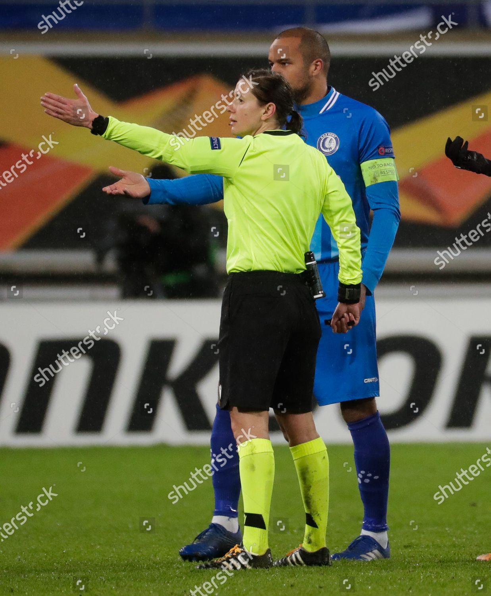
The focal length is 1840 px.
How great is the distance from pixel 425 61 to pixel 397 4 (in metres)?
1.02

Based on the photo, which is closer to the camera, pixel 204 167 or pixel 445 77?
pixel 204 167

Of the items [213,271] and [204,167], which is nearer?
[204,167]

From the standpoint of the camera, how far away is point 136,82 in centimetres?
2062

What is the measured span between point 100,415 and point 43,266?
4320mm

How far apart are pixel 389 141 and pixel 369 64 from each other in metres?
12.5

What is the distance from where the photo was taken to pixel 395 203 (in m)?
7.51

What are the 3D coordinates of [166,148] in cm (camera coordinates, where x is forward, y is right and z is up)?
(601, -26, 49)

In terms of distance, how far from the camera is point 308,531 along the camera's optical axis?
630cm

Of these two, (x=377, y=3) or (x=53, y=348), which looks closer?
(x=53, y=348)

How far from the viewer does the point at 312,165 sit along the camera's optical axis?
6.34 metres

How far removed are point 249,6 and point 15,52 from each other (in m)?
2.75

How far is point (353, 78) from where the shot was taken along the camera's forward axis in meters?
19.7

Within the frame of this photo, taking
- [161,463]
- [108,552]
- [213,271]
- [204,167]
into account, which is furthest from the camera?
[213,271]

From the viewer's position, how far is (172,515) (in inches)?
375

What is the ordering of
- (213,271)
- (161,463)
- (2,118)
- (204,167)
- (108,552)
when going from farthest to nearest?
(2,118) > (213,271) > (161,463) > (108,552) > (204,167)

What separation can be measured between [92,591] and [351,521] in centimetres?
361

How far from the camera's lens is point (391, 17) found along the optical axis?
20.5m

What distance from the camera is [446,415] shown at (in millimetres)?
14633

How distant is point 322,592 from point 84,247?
45.1 ft

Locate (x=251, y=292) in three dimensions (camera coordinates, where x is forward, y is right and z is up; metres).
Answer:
(6.16, 0.02, 0.02)

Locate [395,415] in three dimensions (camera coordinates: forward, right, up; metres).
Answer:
(14.73, 1.20, -0.93)

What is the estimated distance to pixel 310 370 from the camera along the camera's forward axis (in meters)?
6.35
